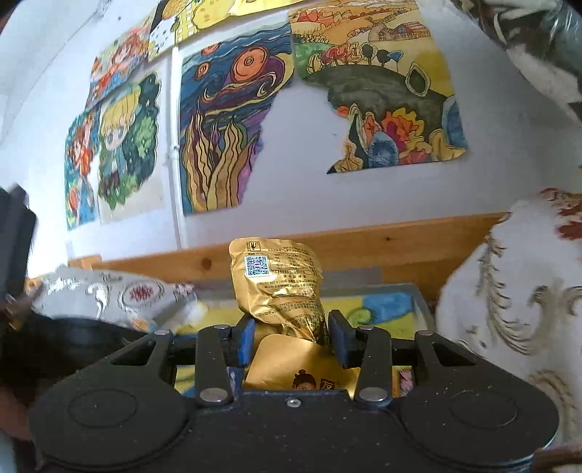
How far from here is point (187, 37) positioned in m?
0.44

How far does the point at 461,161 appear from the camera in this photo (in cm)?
35.8

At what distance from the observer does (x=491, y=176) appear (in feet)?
1.13

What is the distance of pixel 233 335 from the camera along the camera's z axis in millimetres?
104

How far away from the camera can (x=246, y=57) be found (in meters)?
0.43

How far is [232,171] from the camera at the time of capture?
46.9 centimetres

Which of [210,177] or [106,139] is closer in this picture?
[210,177]

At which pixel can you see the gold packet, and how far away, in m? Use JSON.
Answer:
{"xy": [280, 287], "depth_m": 0.137}

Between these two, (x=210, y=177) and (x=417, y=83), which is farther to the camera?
(x=210, y=177)

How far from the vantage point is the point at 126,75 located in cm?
49.8

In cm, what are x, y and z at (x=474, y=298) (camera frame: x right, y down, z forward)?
(17.1, 4.6, 21.3)

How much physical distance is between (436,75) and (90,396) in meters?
0.53

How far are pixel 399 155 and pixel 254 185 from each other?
0.814ft

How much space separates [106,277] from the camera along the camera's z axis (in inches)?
14.89

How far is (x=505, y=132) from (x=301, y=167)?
367 mm

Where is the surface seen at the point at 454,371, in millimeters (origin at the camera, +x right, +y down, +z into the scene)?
(44, 33, 60)

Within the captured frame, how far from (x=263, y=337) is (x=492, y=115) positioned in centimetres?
48.3

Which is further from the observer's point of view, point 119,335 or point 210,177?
point 210,177
